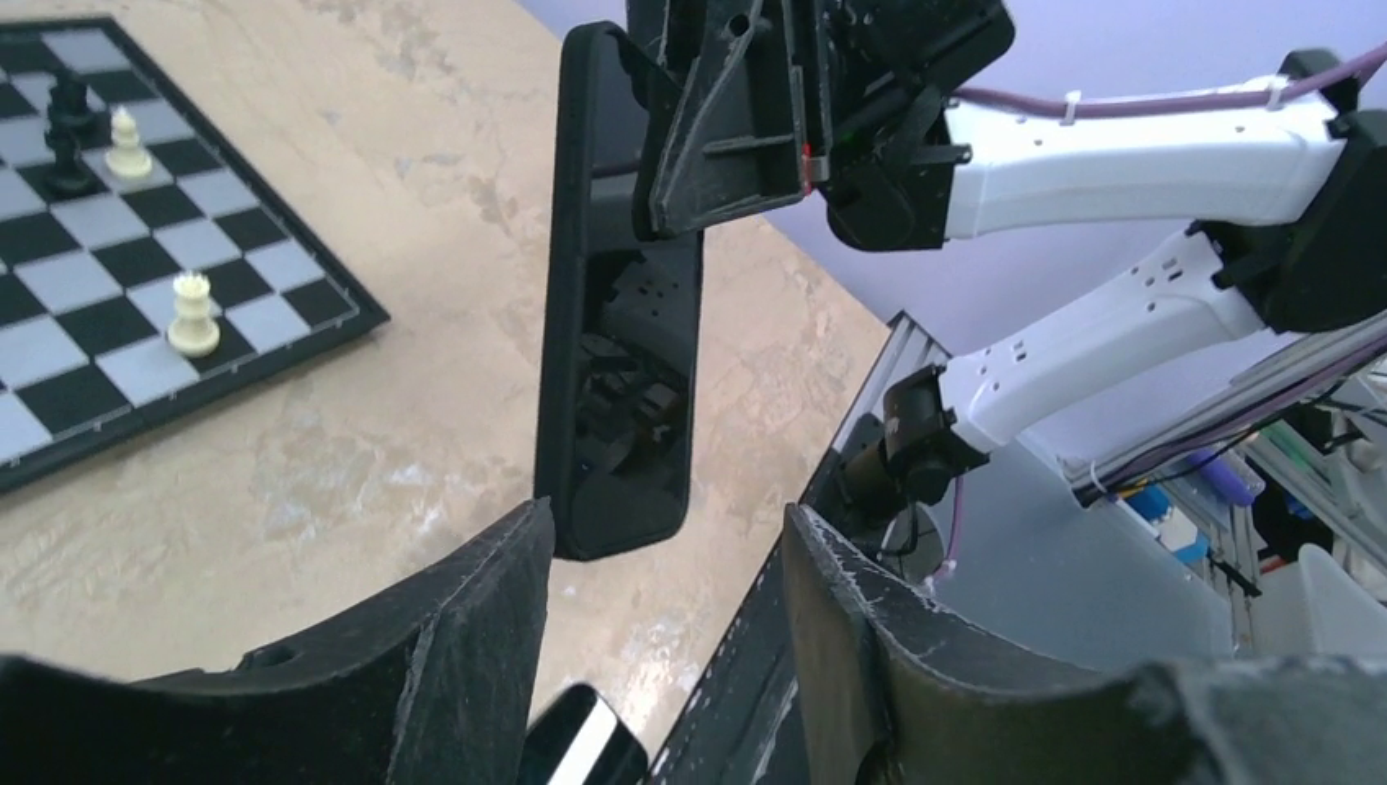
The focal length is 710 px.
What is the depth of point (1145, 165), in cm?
34.2
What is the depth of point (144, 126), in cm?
48.0
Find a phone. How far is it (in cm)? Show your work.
Location: (614, 434)
Endpoints: (608, 555), (636, 47)
Apparent span = sqrt((636 - 608)^2 + (555 - 47)^2) = 509 px
Physical span: about 14.7 cm
Distance from the camera = focal length * physical span / apparent span = 710 * 14.7 / 509 = 20.5 cm
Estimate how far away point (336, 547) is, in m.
0.417
